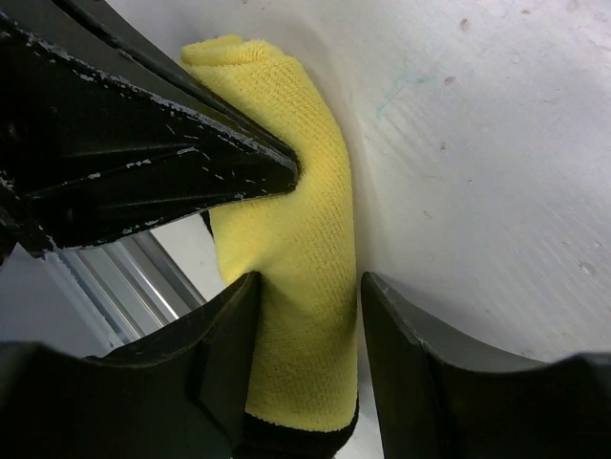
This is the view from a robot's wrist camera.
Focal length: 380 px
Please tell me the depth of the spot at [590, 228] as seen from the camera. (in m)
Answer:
0.11 metres
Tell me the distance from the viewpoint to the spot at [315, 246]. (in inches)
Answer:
5 inches
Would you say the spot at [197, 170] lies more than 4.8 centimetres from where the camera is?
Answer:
Yes
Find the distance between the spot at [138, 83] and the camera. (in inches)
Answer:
4 inches
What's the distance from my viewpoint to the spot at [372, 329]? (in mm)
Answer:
127 millimetres
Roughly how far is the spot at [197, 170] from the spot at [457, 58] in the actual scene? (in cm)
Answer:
9 centimetres
